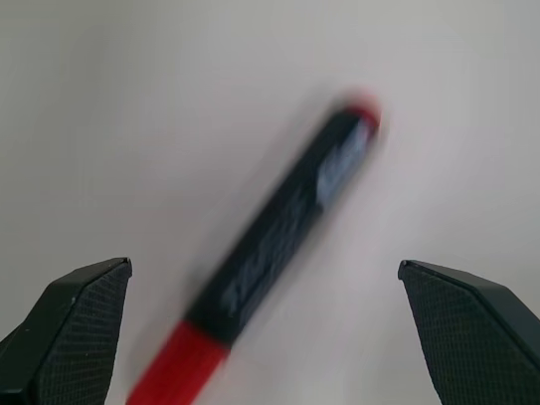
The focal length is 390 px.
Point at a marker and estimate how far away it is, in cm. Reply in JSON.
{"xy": [201, 342], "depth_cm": 12.1}
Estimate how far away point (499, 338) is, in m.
0.065
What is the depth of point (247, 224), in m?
0.134
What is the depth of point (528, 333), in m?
0.063
